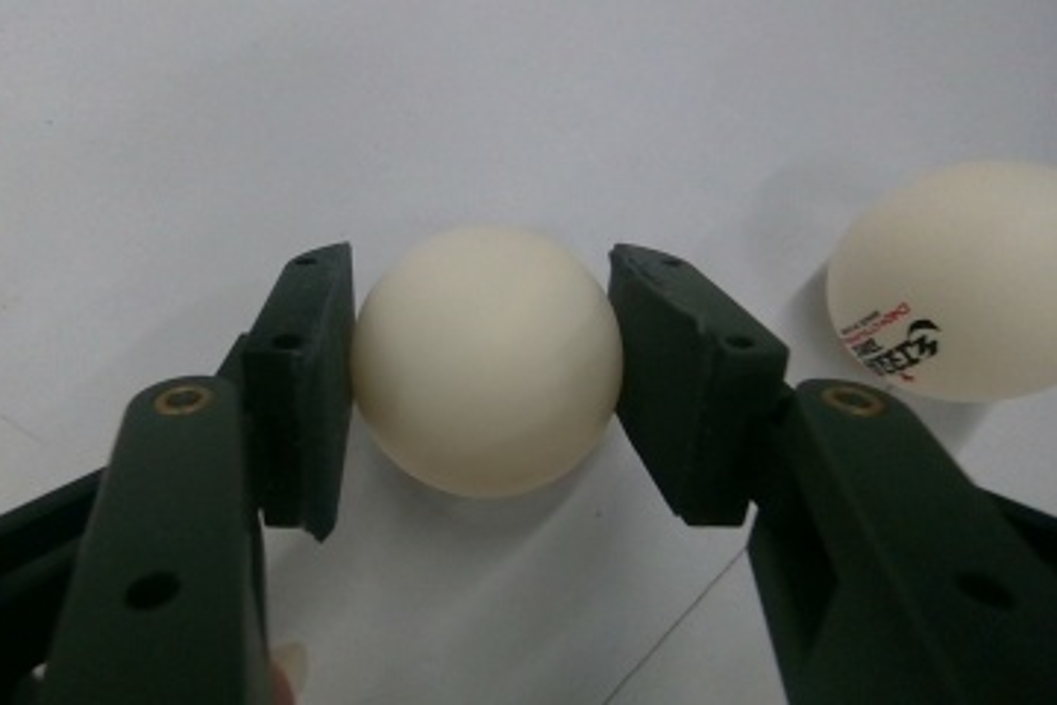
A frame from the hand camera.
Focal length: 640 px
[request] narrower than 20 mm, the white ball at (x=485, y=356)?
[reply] no
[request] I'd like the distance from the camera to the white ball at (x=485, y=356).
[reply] approx. 8.2 cm
